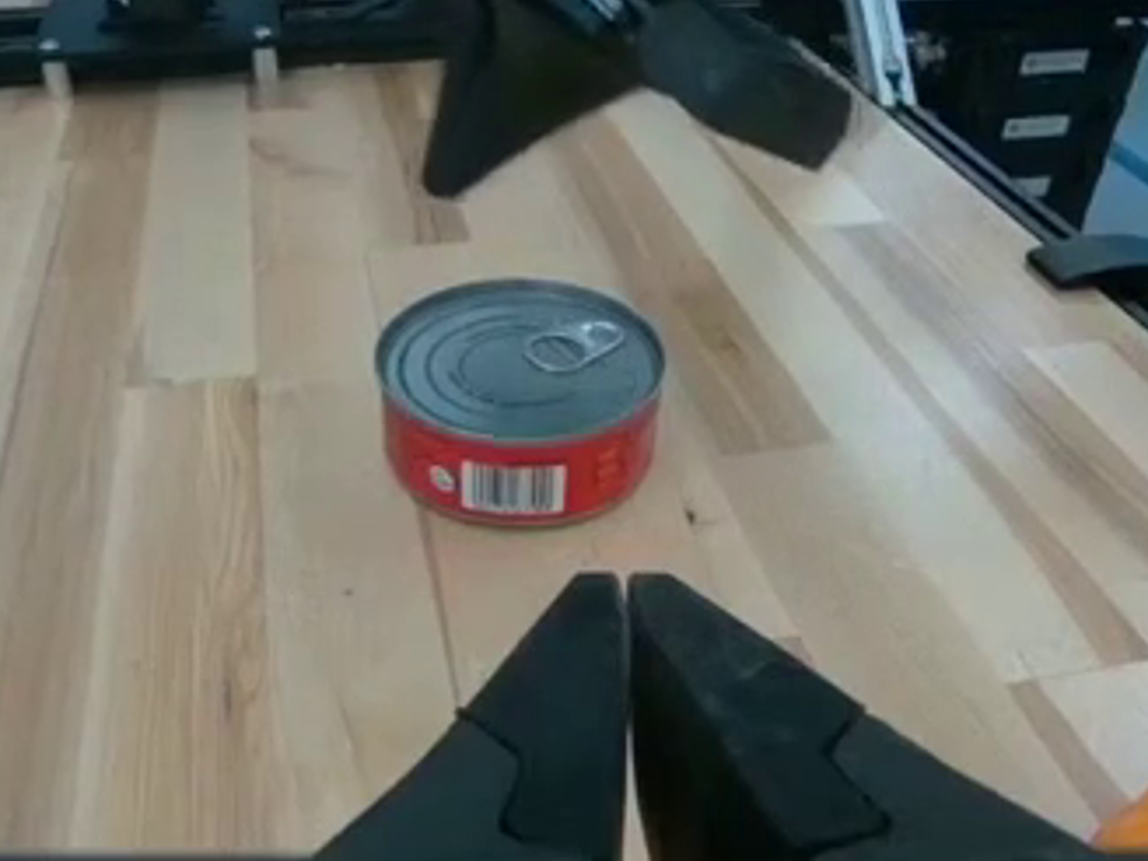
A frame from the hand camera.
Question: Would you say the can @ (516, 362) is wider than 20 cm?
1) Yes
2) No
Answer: 2

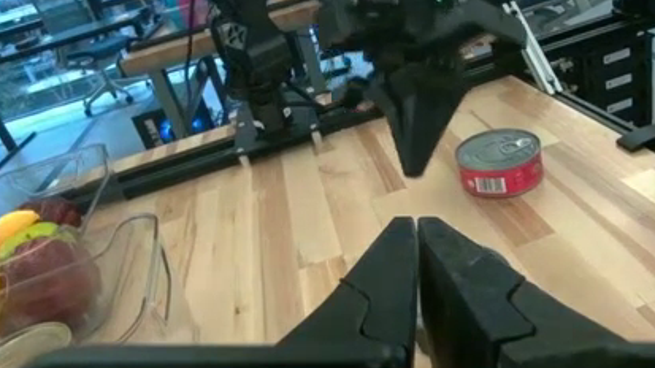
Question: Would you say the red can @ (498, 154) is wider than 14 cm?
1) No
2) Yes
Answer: 1

